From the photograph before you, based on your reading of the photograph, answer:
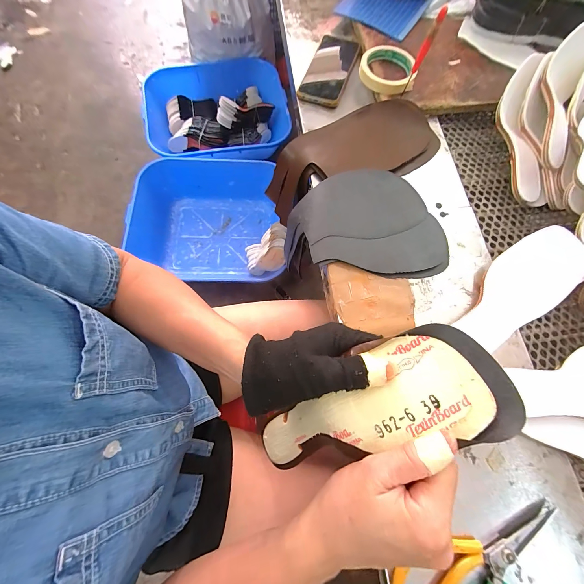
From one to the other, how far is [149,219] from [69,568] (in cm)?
119.7

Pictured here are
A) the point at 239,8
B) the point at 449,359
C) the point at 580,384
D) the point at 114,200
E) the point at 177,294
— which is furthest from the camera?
the point at 114,200

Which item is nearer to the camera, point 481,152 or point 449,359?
point 449,359

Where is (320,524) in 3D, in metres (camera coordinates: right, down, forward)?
(0.019, 0.155, 0.178)

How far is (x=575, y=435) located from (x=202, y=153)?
1.28 metres

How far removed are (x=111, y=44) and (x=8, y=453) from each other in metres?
2.22

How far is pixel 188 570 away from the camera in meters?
0.23

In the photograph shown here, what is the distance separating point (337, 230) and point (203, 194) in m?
0.98

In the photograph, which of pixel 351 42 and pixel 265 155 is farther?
pixel 265 155

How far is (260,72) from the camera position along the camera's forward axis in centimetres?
122.0

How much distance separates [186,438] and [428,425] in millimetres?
239

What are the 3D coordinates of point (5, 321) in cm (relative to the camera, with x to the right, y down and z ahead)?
(-16.9, 1.8, 15.7)

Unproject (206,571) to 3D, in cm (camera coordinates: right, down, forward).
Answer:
(-7.1, 23.2, 22.1)

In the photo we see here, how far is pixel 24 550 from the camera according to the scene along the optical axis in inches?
5.63

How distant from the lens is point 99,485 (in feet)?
0.60

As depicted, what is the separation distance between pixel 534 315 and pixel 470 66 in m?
0.45

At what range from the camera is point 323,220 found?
1.242ft

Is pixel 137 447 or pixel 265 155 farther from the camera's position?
pixel 265 155

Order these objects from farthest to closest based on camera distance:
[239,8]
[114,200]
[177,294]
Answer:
1. [114,200]
2. [239,8]
3. [177,294]

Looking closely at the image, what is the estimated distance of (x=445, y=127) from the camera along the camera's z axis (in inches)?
18.73

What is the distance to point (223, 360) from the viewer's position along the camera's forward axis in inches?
9.19

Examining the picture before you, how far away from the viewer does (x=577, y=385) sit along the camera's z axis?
31.2 cm

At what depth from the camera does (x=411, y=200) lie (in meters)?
0.40
